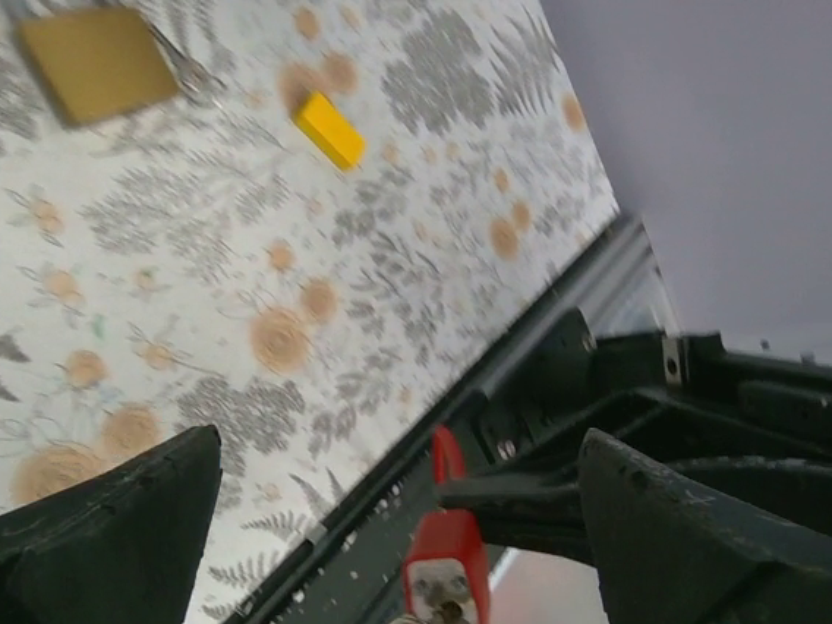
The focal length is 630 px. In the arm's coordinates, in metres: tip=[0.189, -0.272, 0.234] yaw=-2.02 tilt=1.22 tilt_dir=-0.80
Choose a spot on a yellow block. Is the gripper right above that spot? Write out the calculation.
Yellow block: pixel (324, 125)
Spot straight below the gripper: (87, 461)
Error right in the image ≈ 0.122 m
Error up in the image ≈ 0.228 m
Image right, in the arm's axes = (cos(yaw), sin(yaw)) = (cos(-2.02), sin(-2.02)) = (-0.434, -0.901)
Image up, in the arm's axes = (-sin(yaw), cos(yaw)) = (0.901, -0.434)
Move = error right × image right + error up × image up = 0.122 × (-0.434, -0.901) + 0.228 × (0.901, -0.434) = (0.152, -0.209) m
New position = tip + move = (0.189, -0.272) + (0.152, -0.209) = (0.341, -0.481) m
Length of the move = √(0.152² + (-0.209)²) = 0.258 m
Lined up (within 0.02 m)? 0.258 ≥ 0.02, so no
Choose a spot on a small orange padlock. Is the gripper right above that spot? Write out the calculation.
Small orange padlock: pixel (444, 563)
Spot straight below the gripper: (87, 461)
Error right in the image ≈ 0.024 m
Error up in the image ≈ -0.031 m
Image right, in the arm's axes = (cos(yaw), sin(yaw)) = (cos(-2.02), sin(-2.02)) = (-0.434, -0.901)
Image up, in the arm's axes = (-sin(yaw), cos(yaw)) = (0.901, -0.434)
Move = error right × image right + error up × image up = 0.024 × (-0.434, -0.901) + (-0.031) × (0.901, -0.434) = (-0.038, -0.008) m
New position = tip + move = (0.189, -0.272) + (-0.038, -0.008) = (0.151, -0.280) m
Length of the move = √((-0.038)² + (-0.008)²) = 0.039 m
Lined up (within 0.02 m)? 0.039 ≥ 0.02, so no
